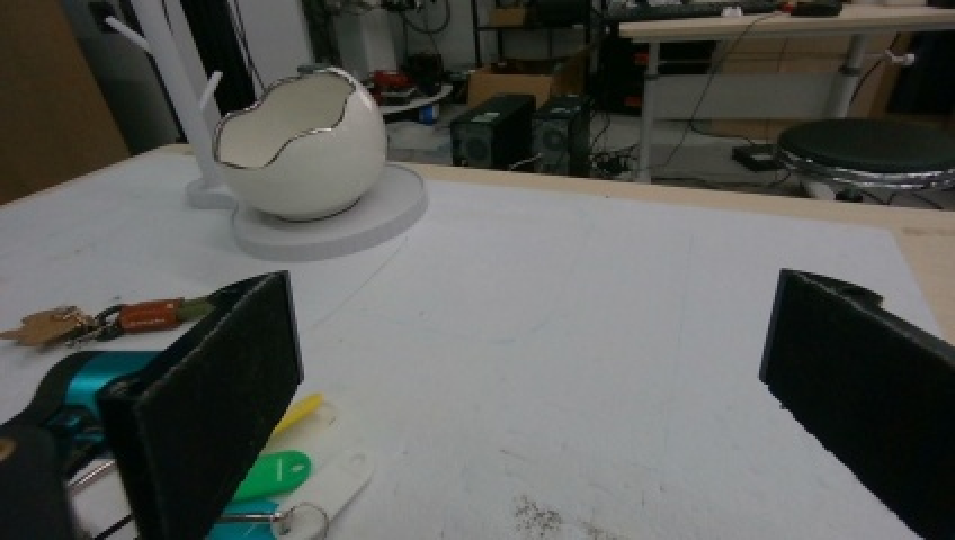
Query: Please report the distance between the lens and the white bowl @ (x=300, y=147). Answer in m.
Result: Maybe 0.335 m.
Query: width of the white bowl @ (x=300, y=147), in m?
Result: It's about 0.123 m across.
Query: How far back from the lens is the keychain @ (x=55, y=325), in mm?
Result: It's roughly 310 mm from the lens.
